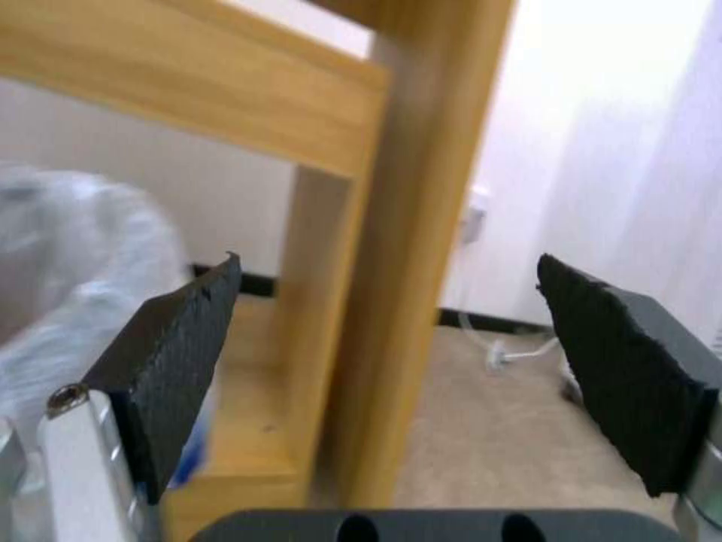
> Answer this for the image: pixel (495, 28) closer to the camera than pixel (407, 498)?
Yes
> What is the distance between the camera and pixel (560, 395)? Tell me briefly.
The range from the camera to pixel (560, 395) is 1124 mm.
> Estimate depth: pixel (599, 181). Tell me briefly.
The range from the camera to pixel (599, 181) is 1317 mm.
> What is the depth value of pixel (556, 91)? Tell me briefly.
In this image, the depth of pixel (556, 91) is roughly 1163 mm.
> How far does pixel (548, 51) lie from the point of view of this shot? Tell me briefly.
From the lens, pixel (548, 51) is about 1119 mm away.
